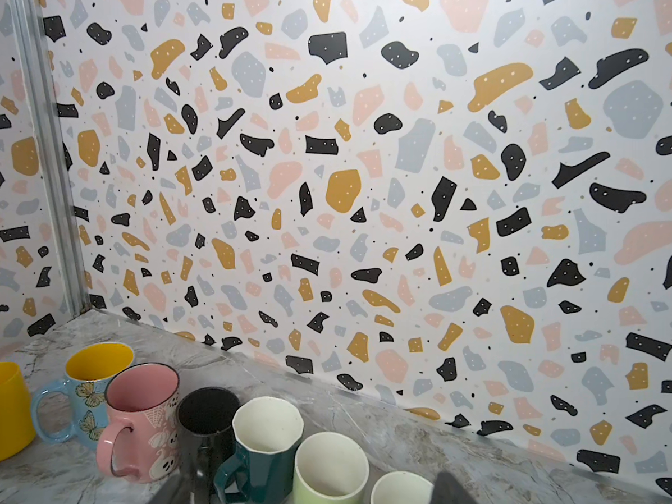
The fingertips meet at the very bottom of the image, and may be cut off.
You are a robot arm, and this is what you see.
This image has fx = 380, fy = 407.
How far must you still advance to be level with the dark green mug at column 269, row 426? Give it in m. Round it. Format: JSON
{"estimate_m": 0.29}
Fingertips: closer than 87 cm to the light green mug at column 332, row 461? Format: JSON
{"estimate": true}
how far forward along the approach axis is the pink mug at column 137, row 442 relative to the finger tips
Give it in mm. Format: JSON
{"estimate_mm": 260}
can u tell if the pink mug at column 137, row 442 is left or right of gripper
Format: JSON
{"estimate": "left"}
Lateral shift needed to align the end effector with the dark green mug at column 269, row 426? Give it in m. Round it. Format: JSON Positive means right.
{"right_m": -0.05}
